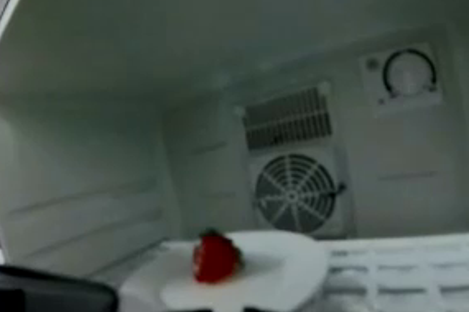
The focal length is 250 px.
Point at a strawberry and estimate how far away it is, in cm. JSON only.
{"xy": [216, 258], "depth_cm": 18.2}
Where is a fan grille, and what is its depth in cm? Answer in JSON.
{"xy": [293, 191], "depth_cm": 24.2}
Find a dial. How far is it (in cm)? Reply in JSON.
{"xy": [410, 76], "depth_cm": 17.6}
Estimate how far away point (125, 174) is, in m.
0.282
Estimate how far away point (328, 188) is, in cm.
22.8
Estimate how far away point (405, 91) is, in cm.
18.1
